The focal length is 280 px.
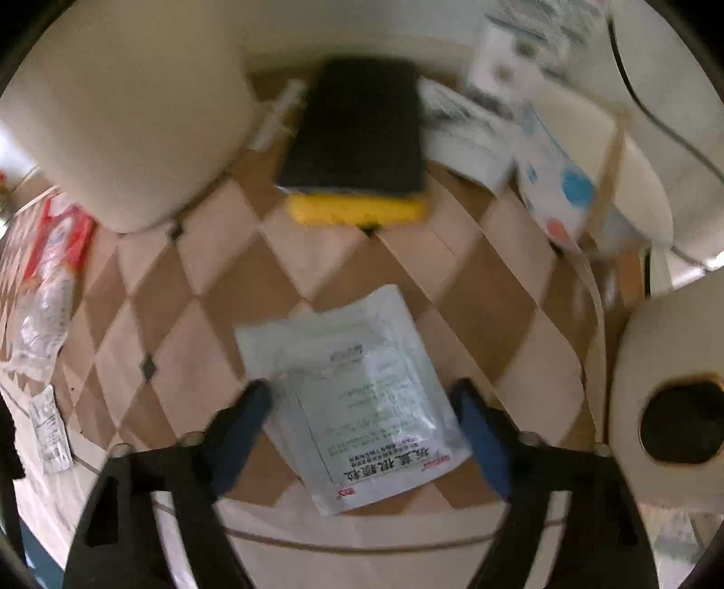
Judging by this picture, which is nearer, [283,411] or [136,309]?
[283,411]

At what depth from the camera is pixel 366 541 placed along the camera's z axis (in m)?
0.103

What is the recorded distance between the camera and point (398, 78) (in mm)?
160

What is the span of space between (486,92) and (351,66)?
10.5 centimetres

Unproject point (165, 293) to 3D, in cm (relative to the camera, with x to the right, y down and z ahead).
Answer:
(-11.6, -0.7, 14.1)

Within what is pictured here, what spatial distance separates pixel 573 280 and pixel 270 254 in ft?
0.588

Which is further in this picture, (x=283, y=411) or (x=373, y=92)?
(x=373, y=92)

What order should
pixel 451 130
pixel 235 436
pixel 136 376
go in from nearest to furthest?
pixel 235 436
pixel 136 376
pixel 451 130

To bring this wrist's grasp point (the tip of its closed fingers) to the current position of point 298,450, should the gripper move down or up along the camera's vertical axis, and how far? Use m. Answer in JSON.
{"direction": "down", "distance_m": 0.027}

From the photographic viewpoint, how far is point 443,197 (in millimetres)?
150

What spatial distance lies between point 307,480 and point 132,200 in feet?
0.627

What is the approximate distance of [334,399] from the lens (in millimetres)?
117

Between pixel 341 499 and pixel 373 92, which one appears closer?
pixel 341 499

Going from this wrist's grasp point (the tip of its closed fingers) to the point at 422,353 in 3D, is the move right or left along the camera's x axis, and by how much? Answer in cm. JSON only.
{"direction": "right", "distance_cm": 2.6}

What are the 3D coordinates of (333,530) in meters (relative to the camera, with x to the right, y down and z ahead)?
(-0.013, 0.109, 0.105)

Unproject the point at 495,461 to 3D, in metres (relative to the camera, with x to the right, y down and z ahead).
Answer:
(0.042, 0.049, 0.072)

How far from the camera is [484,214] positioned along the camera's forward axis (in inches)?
5.80

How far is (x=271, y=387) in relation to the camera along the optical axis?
0.386 feet

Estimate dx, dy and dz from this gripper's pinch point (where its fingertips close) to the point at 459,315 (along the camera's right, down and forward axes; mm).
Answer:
(48, -32, 4)

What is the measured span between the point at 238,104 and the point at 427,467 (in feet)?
0.715

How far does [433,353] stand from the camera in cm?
12.9

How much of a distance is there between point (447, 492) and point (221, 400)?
0.393ft

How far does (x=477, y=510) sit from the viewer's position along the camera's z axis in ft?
0.348

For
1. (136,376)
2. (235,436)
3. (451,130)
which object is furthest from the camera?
(451,130)

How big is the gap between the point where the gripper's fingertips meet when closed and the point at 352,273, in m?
0.054

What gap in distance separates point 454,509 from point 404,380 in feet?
0.243

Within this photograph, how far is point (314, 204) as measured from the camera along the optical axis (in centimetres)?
13.3
